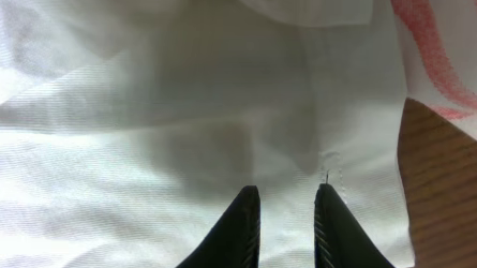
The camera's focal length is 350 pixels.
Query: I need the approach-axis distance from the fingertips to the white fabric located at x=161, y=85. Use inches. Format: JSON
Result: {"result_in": 0.7}
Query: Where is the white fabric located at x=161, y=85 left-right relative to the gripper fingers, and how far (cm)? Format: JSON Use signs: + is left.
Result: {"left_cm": 3.6}
